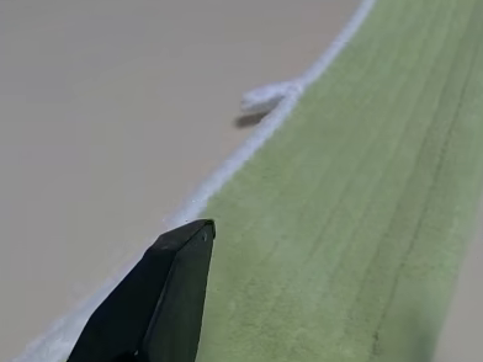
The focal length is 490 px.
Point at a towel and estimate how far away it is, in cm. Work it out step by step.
Pixel: (343, 209)
Endpoints: (230, 161), (474, 221)
Apparent span = √((474 - 230)² + (221 - 161)²) = 251 px
True span ≈ 12.3 cm
Depth = focal length · true span / apparent span = 490 · 12.3 / 251 = 24.0 cm
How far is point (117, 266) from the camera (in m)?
0.207
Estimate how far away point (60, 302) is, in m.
0.195
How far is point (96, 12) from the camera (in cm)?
42.5
